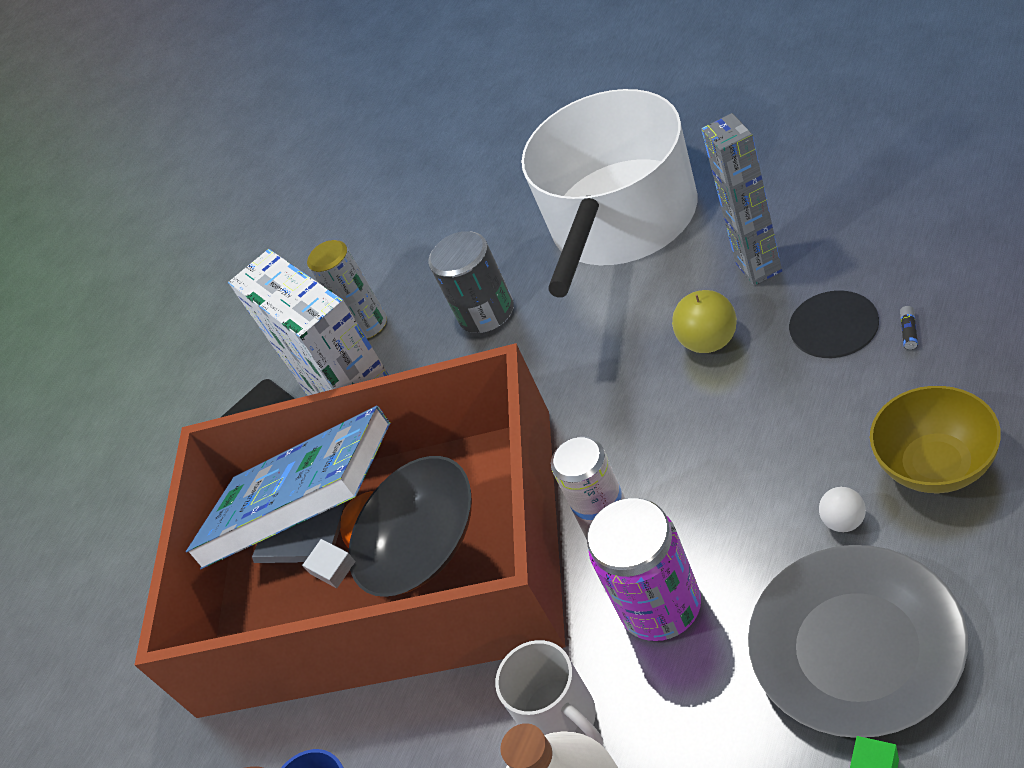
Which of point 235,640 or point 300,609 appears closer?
point 235,640

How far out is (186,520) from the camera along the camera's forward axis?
1291 mm

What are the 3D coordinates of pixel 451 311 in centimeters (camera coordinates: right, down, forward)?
(-7.7, -9.2, 151.5)

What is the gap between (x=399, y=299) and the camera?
1562 millimetres

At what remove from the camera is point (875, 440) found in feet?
3.761

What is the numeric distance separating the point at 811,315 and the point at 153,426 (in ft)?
2.773

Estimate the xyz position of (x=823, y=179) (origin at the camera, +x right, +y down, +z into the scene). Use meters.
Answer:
(0.380, -0.249, 1.453)

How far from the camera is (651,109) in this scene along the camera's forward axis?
1.501m

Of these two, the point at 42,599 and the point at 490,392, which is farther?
the point at 42,599

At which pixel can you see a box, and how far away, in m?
(306, 325), 1.259 m

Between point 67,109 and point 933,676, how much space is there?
184.7cm

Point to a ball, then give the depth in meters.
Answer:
[842, 509], 1.108 meters

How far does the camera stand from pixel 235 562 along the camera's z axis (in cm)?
135.5

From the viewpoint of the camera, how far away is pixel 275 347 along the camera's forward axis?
1.423m

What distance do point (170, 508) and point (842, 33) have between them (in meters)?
1.077

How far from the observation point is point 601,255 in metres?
1.466

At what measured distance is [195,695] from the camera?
1.202 m

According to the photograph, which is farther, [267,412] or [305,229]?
[305,229]

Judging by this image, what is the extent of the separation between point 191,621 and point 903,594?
2.344ft
